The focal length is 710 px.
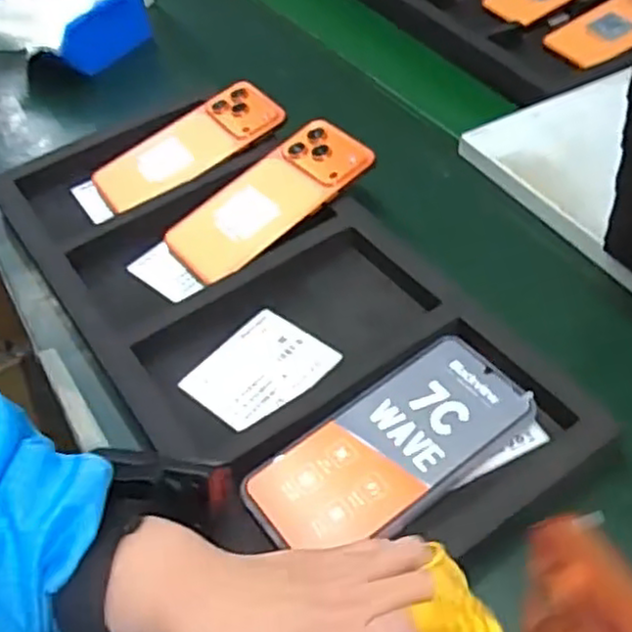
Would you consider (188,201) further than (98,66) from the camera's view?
No

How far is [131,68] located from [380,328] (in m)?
0.498

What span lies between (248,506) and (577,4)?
0.641 metres

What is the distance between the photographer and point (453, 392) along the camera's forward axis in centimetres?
42.0

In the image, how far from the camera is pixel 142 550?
306mm

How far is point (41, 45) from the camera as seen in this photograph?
2.352 feet

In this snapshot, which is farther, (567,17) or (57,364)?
(567,17)

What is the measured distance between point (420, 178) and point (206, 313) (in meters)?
0.234

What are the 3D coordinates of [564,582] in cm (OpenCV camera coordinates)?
(6.6, 7.0, 18.3)

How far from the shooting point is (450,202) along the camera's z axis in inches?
22.65

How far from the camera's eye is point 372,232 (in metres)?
0.522

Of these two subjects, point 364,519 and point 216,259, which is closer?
point 364,519

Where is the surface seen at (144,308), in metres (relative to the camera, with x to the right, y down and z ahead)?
(-0.121, -0.005, 0.502)

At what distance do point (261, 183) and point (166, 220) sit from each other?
8.1cm

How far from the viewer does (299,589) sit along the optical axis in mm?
299

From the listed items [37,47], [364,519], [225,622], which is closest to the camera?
[225,622]

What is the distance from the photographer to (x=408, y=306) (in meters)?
0.475

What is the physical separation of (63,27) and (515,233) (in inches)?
20.10

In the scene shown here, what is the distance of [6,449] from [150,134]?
1.267 ft

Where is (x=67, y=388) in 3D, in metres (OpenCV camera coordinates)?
(-0.175, 0.051, 0.500)

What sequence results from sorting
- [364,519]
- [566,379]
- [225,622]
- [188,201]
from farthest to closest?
[188,201] > [566,379] > [364,519] > [225,622]

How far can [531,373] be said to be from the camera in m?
0.417

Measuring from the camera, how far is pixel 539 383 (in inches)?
16.25
